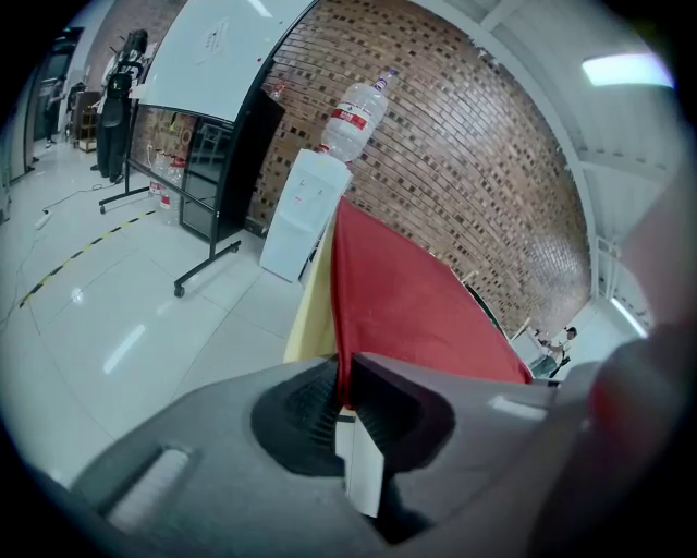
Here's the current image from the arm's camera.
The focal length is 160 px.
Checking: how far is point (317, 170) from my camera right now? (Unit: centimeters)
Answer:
77.6 centimeters
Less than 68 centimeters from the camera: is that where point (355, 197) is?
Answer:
No
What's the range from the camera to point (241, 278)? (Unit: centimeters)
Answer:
98.1 centimeters
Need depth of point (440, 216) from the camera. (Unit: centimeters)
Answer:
120.3 centimeters
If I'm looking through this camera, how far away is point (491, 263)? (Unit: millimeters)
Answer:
1375 millimeters
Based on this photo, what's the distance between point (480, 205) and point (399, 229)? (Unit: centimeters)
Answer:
75.3 centimeters
